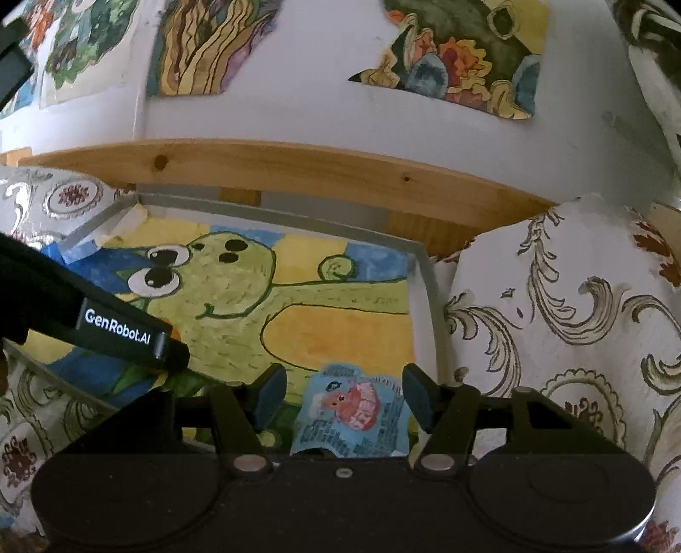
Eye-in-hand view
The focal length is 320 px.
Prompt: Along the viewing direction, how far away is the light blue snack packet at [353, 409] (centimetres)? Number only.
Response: 16.4

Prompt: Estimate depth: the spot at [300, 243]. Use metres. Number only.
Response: 0.336

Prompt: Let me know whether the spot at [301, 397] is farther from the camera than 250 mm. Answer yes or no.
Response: no

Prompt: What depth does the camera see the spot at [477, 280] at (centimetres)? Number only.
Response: 24.2

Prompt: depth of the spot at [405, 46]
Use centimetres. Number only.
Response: 31.6

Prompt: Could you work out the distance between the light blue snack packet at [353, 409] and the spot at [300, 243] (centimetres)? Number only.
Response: 20.9

